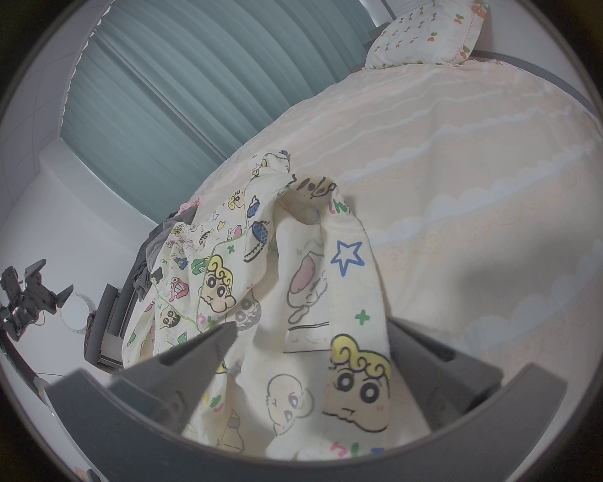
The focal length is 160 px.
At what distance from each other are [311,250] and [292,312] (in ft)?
0.14

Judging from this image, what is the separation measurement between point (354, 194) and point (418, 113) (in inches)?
6.24

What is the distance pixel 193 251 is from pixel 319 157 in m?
0.28

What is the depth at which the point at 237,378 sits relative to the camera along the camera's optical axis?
8.6 cm

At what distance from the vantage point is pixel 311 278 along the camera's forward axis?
10.3 centimetres

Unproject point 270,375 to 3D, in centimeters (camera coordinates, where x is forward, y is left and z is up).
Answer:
(7.8, 1.9, -8.0)

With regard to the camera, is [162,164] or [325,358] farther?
[162,164]

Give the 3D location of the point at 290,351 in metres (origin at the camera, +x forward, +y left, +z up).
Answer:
(0.084, 0.007, -0.065)

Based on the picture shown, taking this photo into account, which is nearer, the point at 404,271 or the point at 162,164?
the point at 404,271

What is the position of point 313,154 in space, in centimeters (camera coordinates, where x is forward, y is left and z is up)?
(22.6, -1.8, 12.9)

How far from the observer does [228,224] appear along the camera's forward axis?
0.830 ft

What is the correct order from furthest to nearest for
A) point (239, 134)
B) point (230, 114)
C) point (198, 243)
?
point (239, 134), point (230, 114), point (198, 243)

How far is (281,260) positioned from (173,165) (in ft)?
6.72

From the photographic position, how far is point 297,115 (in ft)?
1.90

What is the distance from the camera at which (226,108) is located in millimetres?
1028

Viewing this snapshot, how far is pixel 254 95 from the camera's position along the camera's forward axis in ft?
3.22

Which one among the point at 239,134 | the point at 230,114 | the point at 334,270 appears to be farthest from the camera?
the point at 239,134

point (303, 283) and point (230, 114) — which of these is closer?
point (303, 283)

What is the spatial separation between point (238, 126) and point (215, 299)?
154.3 centimetres

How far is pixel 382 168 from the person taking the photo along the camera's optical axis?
0.430ft

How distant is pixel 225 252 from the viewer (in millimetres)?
135

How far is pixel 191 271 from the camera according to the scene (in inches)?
9.05

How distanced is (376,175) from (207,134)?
1643 millimetres
